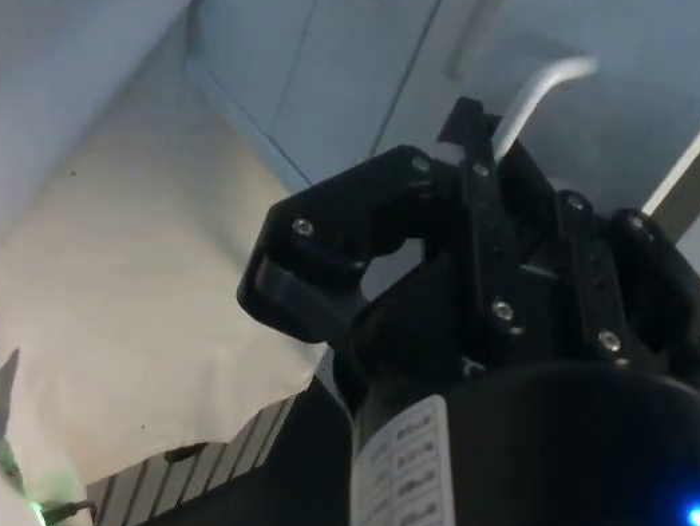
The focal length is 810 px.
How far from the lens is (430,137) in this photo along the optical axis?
39.7cm

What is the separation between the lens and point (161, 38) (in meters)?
0.494

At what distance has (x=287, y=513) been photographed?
1.130 meters

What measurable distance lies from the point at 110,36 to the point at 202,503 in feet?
2.582

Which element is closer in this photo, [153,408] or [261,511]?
[153,408]

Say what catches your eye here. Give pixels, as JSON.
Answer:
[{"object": "handle", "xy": [546, 87]}]

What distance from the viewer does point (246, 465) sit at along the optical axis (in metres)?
1.140

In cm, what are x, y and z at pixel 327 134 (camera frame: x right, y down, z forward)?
(-1.3, -7.2, 45.6)

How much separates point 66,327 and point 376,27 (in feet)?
1.290

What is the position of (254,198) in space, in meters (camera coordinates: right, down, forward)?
(-0.080, -0.054, 0.689)

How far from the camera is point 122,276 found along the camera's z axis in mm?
664

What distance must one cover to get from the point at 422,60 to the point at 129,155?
0.265 metres

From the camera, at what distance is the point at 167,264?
68.9cm

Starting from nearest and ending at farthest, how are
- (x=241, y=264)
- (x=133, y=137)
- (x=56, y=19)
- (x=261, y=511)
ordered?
(x=56, y=19)
(x=133, y=137)
(x=241, y=264)
(x=261, y=511)

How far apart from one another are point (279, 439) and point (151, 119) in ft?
2.236

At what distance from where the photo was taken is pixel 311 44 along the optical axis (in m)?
0.447

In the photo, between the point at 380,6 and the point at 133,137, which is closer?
the point at 380,6

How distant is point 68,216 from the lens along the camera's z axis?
0.579 meters
